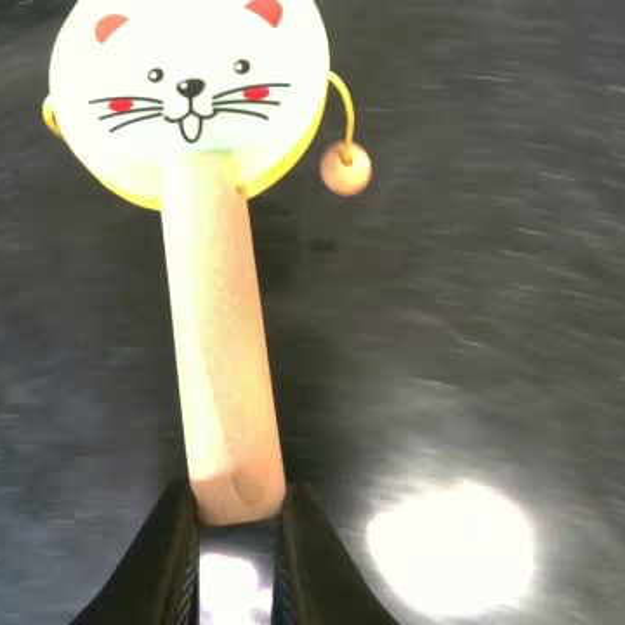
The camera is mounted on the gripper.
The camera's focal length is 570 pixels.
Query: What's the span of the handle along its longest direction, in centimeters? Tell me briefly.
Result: Probably 5.3 centimetres.
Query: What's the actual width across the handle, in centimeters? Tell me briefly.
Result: Close to 1.3 centimetres.
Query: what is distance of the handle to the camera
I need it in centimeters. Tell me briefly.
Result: Somewhere near 8.2 centimetres.
